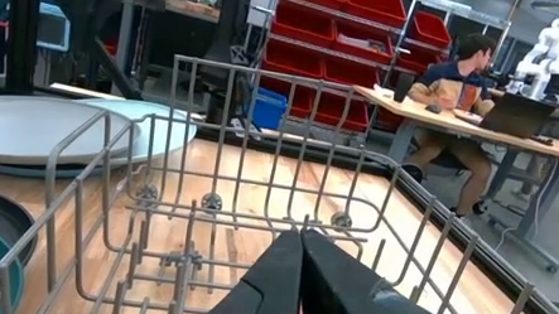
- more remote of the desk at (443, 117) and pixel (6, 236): desk at (443, 117)
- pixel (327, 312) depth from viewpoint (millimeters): 75
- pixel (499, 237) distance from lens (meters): 2.990
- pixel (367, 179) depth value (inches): 32.3
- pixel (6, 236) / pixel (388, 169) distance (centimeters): 71.0
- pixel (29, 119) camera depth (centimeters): 58.1
